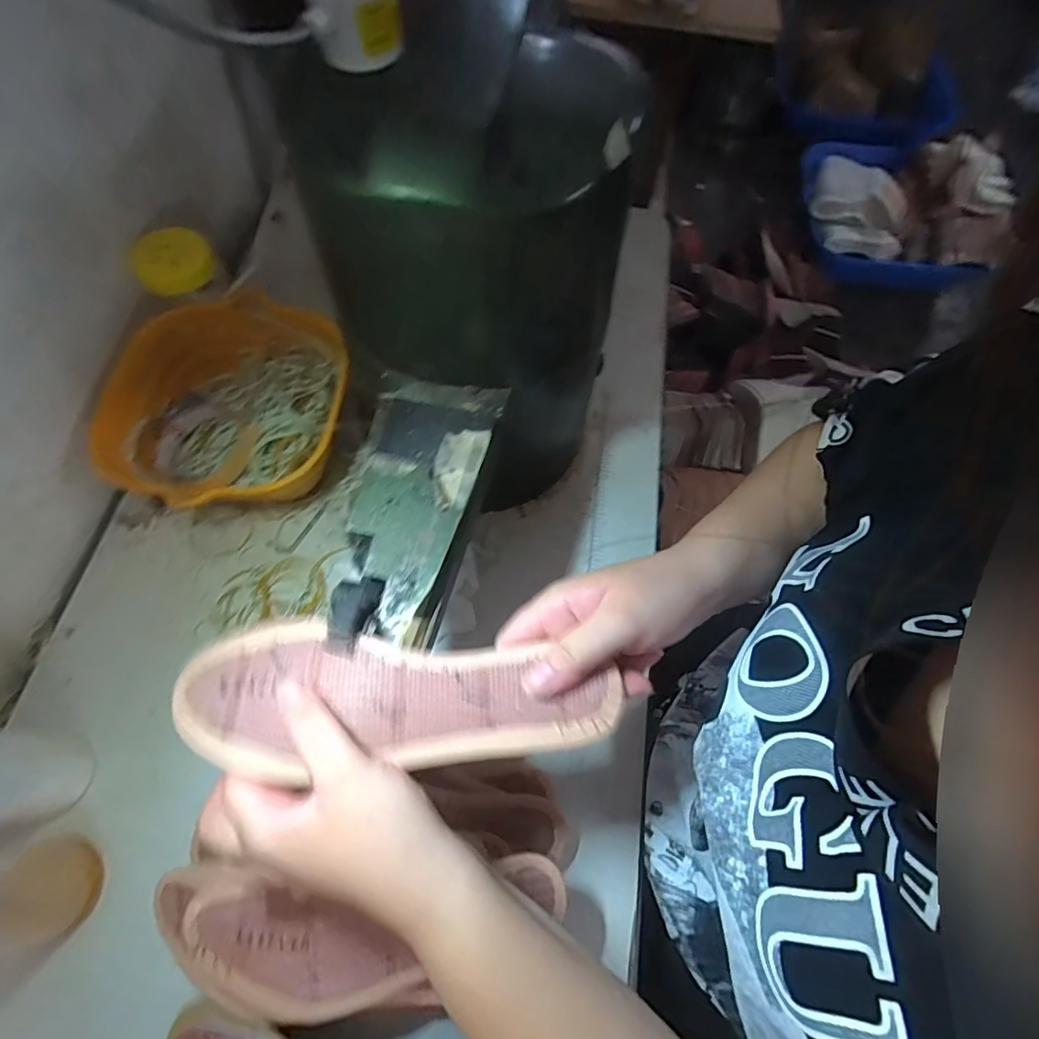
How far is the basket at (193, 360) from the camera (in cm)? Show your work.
Edges: (98, 397), (344, 397)
True span ≈ 23.6 cm
Span in the image = 344 − 98 = 246 px
Focal length ≈ 520 px
Depth = focal length × true span / span in the image = 520 × 23.6 / 246 = 49.9 cm
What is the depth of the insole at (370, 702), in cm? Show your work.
Edges: (172, 702), (623, 702)
True span ≈ 23.7 cm
Span in the image = 623 − 172 = 451 px
Depth = focal length × true span / span in the image = 520 × 23.7 / 451 = 27.3 cm
